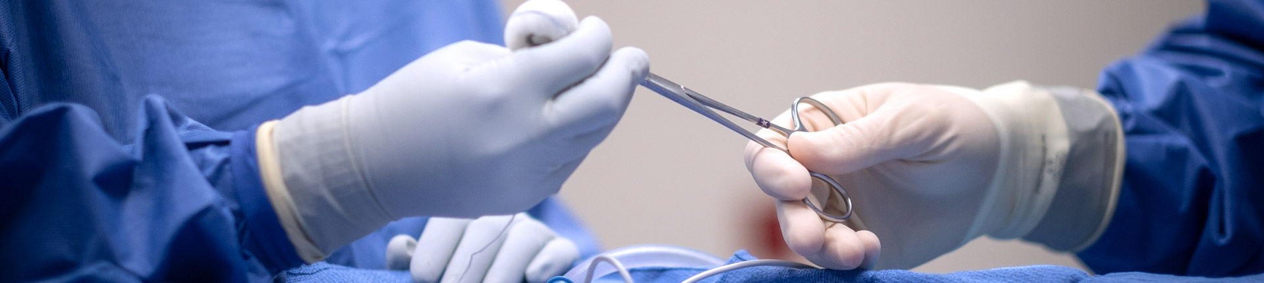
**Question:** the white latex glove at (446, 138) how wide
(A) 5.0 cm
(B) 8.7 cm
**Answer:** B

